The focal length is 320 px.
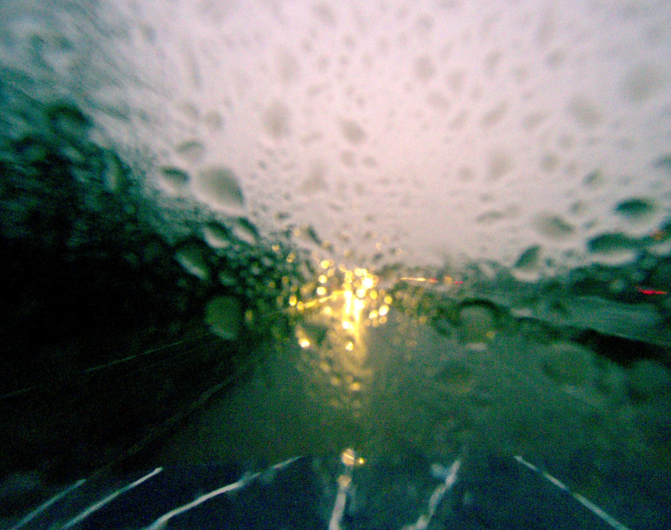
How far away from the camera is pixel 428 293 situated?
38496 mm

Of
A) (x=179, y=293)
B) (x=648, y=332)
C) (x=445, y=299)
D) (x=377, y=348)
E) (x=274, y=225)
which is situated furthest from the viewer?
(x=274, y=225)

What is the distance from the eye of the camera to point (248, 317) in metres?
20.5

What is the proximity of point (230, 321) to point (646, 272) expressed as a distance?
2331 inches

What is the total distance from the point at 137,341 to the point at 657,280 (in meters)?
63.4

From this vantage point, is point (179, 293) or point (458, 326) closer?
point (458, 326)

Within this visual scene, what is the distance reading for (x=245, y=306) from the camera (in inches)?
1057

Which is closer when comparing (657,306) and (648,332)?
(648,332)

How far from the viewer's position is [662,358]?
679cm

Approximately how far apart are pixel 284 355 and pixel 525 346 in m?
7.03

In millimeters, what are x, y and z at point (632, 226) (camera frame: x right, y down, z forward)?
(49405, -6440, 52143)

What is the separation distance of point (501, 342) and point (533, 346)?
0.94 m

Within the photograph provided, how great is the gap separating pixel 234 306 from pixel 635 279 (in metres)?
58.2

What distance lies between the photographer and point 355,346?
9960 millimetres

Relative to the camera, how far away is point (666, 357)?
6835 millimetres

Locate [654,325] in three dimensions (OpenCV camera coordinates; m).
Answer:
(13.53, 2.53, 12.91)

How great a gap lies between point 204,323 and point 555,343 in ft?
49.3

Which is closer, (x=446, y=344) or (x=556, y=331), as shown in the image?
(x=446, y=344)

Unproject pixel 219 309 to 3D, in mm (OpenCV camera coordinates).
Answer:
(-7461, 2883, 21053)

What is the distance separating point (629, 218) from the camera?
53070mm

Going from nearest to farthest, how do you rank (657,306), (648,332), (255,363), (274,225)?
(255,363) → (648,332) → (657,306) → (274,225)

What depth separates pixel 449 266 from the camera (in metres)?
75.3

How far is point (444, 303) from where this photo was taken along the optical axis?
89.5 ft
